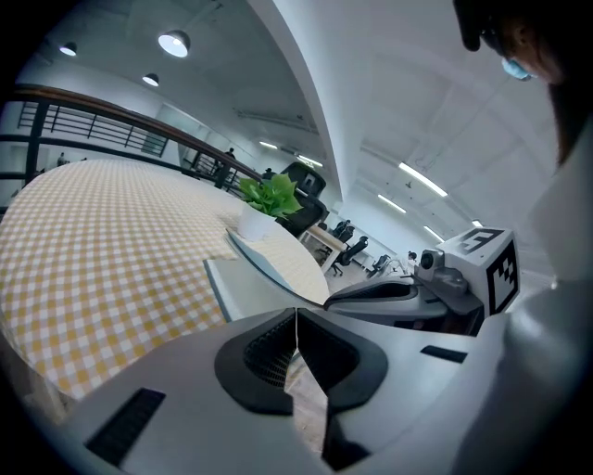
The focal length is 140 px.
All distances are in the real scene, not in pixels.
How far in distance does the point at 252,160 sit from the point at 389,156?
17.455 ft

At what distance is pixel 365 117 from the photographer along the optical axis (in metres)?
2.432

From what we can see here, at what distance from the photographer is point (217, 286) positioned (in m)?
0.190

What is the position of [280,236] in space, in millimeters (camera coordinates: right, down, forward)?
(-70, -12, 639)

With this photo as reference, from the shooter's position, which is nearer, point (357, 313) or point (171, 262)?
point (357, 313)

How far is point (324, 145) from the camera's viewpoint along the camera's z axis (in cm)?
228.1

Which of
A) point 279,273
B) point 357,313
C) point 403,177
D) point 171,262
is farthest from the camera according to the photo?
point 403,177

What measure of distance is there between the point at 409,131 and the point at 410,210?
3.539 m

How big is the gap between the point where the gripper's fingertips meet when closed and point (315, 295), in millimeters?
252

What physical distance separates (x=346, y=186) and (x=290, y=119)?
9.996 feet

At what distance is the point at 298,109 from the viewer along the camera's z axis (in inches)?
125.12

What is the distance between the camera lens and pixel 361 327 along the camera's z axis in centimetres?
6.2

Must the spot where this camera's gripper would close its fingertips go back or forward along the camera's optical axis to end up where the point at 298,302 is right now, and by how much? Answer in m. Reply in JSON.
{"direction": "forward", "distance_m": 0.152}

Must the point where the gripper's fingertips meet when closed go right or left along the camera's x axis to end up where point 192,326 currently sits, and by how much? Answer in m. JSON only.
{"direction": "left", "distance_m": 0.125}

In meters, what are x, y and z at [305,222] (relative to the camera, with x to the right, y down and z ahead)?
(0.076, -0.126, 1.056)

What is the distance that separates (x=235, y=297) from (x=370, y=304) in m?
0.180

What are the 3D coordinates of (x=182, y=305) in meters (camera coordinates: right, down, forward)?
(-0.139, 0.083, 0.136)

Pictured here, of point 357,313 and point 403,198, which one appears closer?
point 357,313

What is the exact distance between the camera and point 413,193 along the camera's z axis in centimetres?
382.4

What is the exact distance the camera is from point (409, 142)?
7.699 ft

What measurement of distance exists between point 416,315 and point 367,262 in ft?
20.061

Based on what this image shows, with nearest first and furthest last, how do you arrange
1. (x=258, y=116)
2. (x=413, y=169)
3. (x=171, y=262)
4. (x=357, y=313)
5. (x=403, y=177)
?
(x=357, y=313), (x=171, y=262), (x=413, y=169), (x=403, y=177), (x=258, y=116)

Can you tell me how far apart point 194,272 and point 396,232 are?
646.1 cm

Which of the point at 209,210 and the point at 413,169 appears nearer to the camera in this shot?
the point at 209,210

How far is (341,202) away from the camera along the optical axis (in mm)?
5521

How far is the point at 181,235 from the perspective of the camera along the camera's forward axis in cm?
24.3

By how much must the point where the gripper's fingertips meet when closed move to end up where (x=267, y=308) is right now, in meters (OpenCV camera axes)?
(-0.053, 0.058, 0.098)
